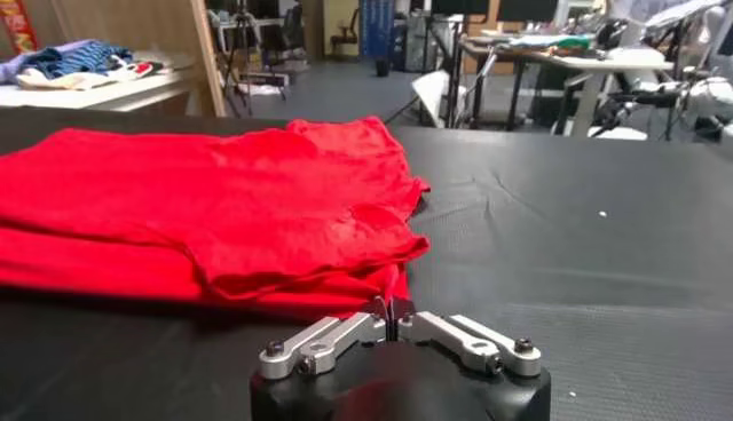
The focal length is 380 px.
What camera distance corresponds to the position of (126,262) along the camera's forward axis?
10.28 inches

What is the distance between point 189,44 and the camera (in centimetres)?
139.0

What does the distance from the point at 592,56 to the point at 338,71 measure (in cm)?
502.3

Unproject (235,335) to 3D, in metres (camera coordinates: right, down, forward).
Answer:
(-0.081, 0.073, 0.228)

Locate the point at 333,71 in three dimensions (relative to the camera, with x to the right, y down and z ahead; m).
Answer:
(-0.547, -2.276, 5.898)

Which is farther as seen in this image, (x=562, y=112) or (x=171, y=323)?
(x=562, y=112)

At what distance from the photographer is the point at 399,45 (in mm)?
6222

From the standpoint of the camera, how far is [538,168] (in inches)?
17.57

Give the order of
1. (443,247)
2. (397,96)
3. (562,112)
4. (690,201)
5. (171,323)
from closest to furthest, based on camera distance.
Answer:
1. (171,323)
2. (443,247)
3. (690,201)
4. (562,112)
5. (397,96)

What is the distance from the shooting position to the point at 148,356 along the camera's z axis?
0.708 ft

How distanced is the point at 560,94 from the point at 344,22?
4972 mm

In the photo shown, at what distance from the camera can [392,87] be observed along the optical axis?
4.89 m

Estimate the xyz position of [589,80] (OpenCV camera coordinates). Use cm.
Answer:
(82.2, -50.6, 139.1)

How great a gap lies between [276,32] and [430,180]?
606.9 cm

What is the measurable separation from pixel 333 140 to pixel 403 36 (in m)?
6.32

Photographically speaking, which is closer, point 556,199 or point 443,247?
point 443,247

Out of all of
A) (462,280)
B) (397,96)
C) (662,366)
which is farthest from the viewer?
(397,96)

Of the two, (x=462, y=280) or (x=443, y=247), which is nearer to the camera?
(x=462, y=280)

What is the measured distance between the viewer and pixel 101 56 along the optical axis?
0.91m

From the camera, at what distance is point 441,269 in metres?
0.28

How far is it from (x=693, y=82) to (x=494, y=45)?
1128mm

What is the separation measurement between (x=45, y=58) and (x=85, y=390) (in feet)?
3.33

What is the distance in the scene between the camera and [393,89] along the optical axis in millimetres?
4752
